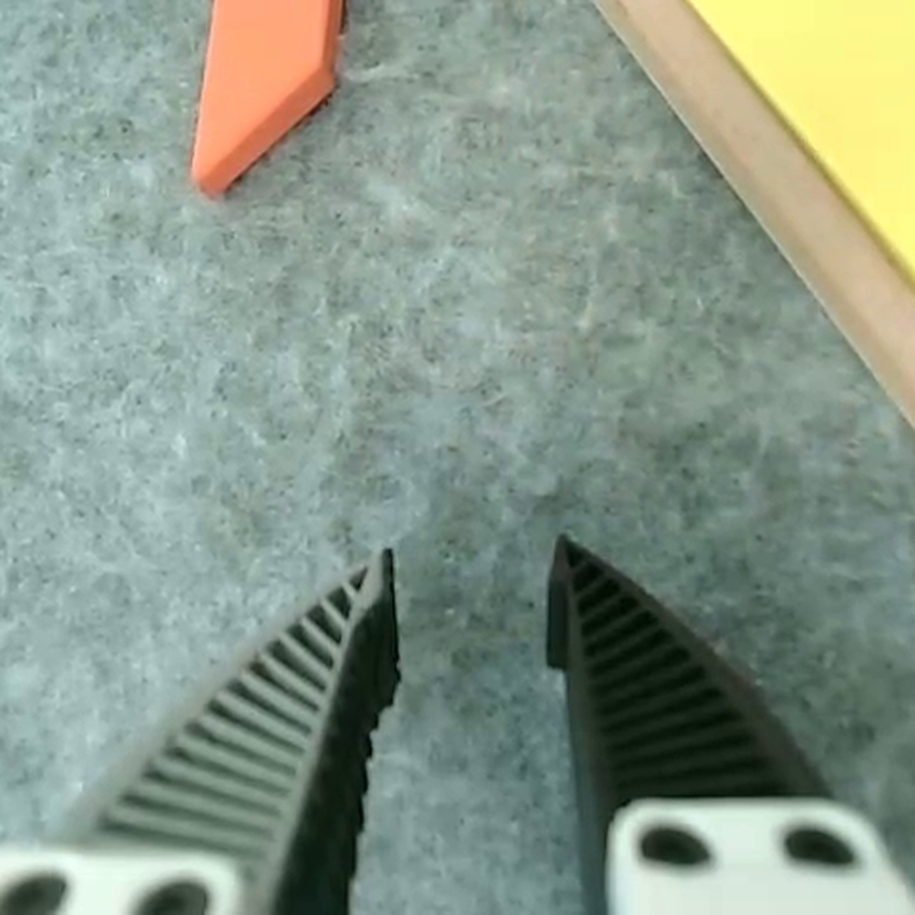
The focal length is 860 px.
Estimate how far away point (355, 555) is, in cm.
15.3
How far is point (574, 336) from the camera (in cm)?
15.4
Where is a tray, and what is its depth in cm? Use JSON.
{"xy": [824, 267], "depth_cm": 14.3}
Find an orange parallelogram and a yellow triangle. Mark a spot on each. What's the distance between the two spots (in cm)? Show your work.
Orange parallelogram: at (265, 77), depth ~ 16.8 cm
Yellow triangle: at (908, 134), depth ~ 14.5 cm
Gap in the image plane ~ 11.5 cm
Depth gap = 16.8 - 14.5 = 2.3 cm
Total distance = sqrt(gap in the image plane**2 + depth gap**2) = sqrt(11.5**2 + 2.3**2) = 11.7 cm
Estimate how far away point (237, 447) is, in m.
0.162
